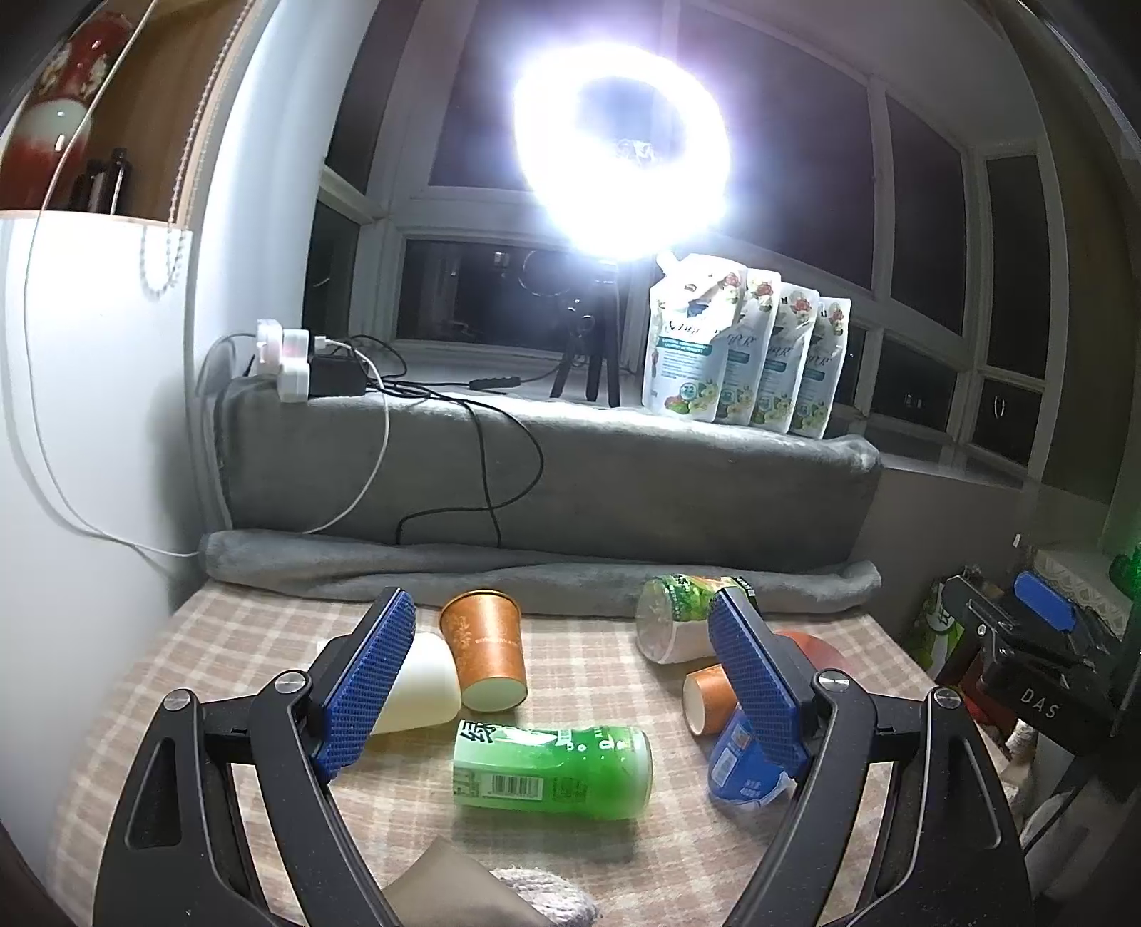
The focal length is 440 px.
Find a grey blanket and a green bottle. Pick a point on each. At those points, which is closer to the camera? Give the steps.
Grey blanket: at (294, 565), depth: about 38.5 cm
Green bottle: at (596, 771), depth: about 21.0 cm
Depths: 21.0 < 38.5
Closer: green bottle
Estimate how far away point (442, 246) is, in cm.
105.4
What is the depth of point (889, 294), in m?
1.151
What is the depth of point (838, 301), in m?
0.536
